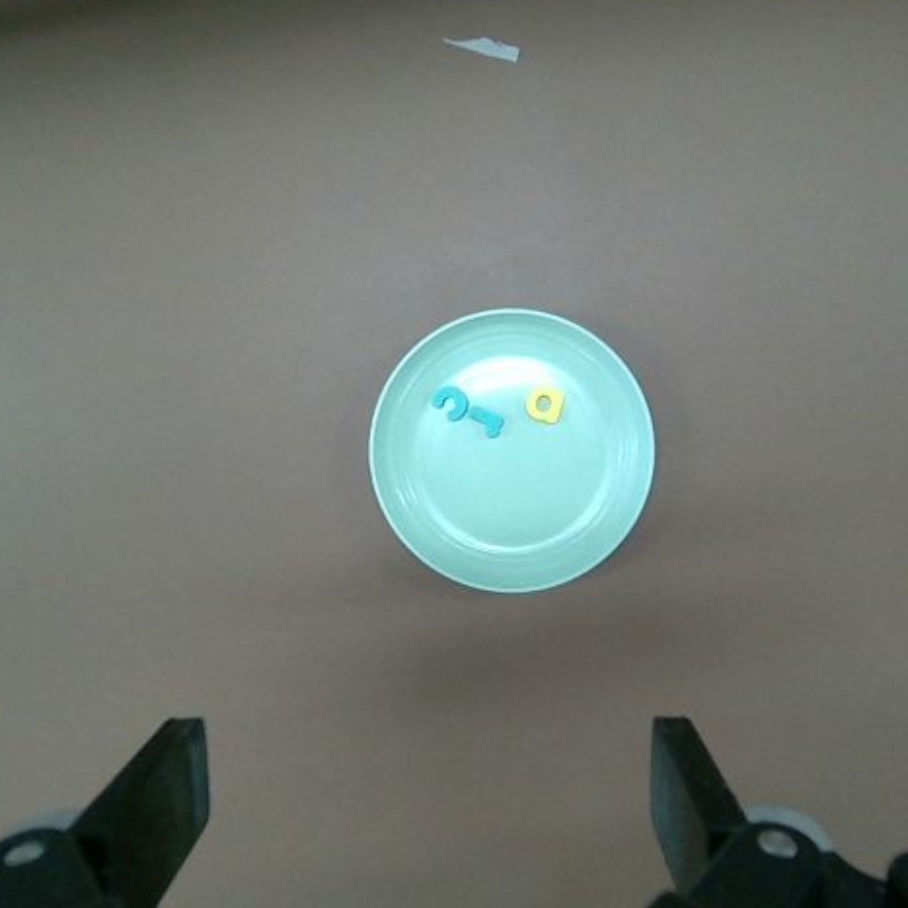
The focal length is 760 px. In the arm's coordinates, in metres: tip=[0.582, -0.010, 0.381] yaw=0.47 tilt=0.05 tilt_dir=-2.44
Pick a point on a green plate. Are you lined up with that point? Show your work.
Green plate: pixel (509, 480)
Spot straight below the gripper: (491, 483)
Gap right in the picture: about 0.013 m
Gap up in the picture: about 0.003 m
Picture right, in the arm's axes = (cos(yaw), sin(yaw)) = (cos(0.47), sin(0.47)) = (0.892, 0.453)
Picture up, in the arm's axes = (-sin(yaw), cos(yaw)) = (-0.453, 0.892)
Move = gap right * picture right + gap up * picture up = 0.013 * (0.892, 0.453) + 0.003 * (-0.453, 0.892) = (0.010, 0.009) m
Target = tip + move = (0.582, -0.010) + (0.010, 0.009) = (0.592, -0.001) m
Distance to move = sqrt(0.010^2 + 0.009^2) = 0.013 m
Lined up (within 0.02 m)? 0.013 < 0.02, so yes
